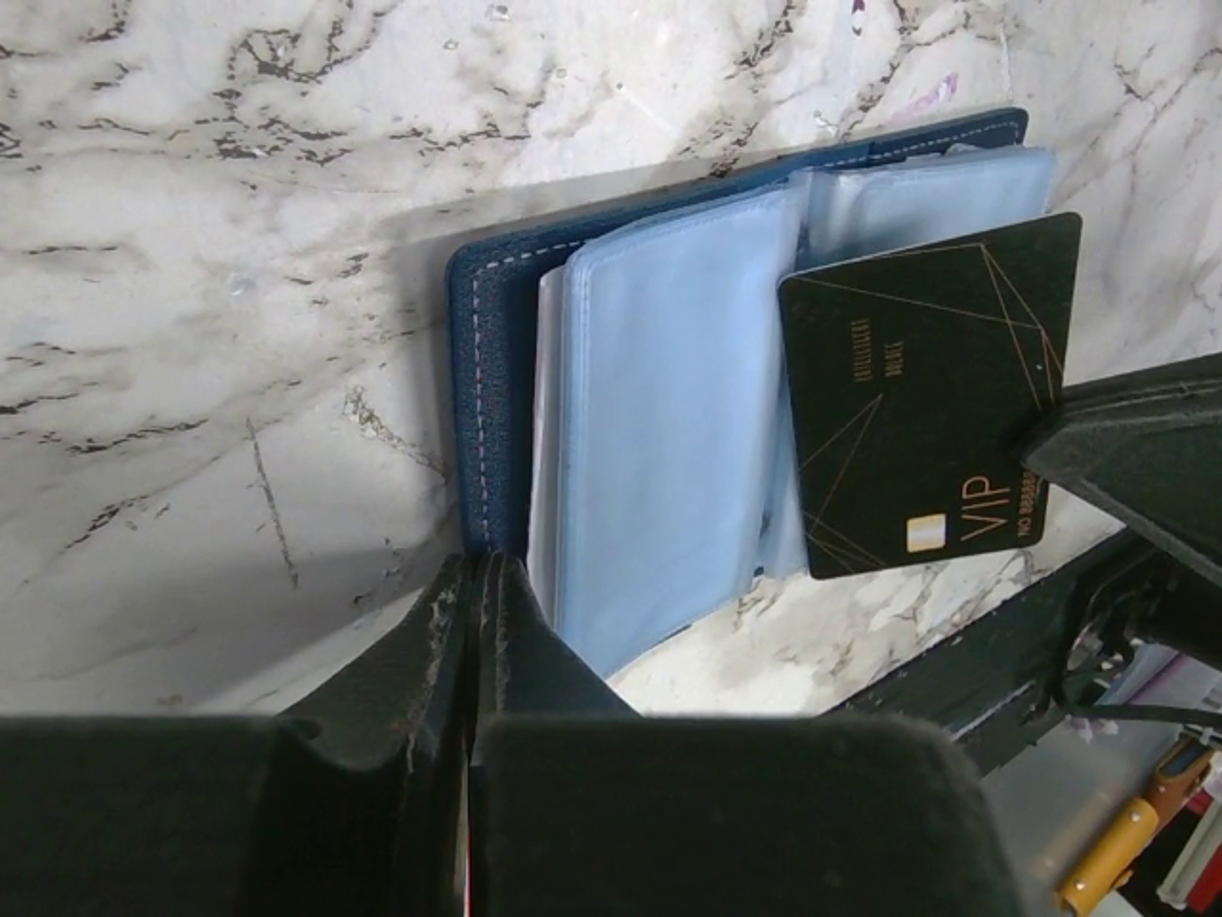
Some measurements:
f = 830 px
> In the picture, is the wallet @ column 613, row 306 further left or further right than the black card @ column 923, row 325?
left
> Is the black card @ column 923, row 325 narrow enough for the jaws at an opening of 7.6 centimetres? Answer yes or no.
yes
